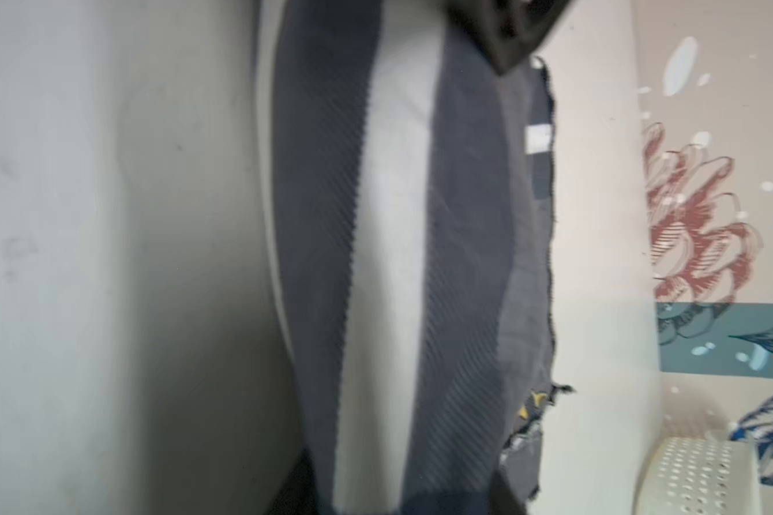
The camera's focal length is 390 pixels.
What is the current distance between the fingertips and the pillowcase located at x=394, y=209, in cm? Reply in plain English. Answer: The pillowcase located at x=394, y=209 lies roughly 6.2 cm from the fingertips.
